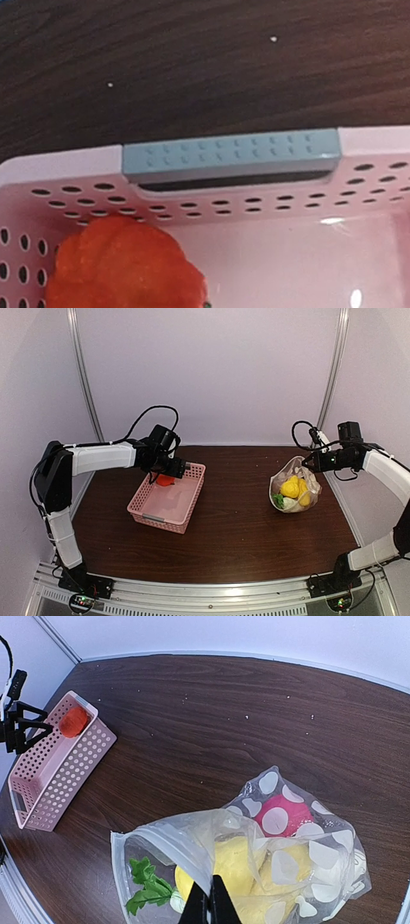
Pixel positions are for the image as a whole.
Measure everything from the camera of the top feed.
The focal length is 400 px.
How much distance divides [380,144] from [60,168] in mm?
121

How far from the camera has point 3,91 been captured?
27.0cm

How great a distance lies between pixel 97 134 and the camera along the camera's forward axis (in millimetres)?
246

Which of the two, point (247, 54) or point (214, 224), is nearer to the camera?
point (214, 224)

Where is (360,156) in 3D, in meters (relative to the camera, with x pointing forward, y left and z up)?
(0.137, -0.056, 0.000)

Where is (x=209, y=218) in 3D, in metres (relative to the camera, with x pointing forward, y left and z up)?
(0.202, -0.002, -0.033)

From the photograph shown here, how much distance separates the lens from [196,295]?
0.527ft

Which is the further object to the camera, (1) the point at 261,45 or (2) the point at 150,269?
(1) the point at 261,45

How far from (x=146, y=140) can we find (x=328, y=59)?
0.415ft

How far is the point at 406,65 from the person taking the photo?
240 millimetres

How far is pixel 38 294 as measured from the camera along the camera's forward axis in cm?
17.2

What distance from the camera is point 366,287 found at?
0.629 ft

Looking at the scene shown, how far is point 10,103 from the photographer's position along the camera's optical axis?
0.27m

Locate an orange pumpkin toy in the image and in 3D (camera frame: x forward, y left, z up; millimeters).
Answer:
[124, 301], at (143, 32, -55)

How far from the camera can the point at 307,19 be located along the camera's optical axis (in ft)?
0.85

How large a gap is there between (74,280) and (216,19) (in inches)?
7.63

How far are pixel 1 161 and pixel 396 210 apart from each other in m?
0.25

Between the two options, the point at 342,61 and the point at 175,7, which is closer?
the point at 342,61
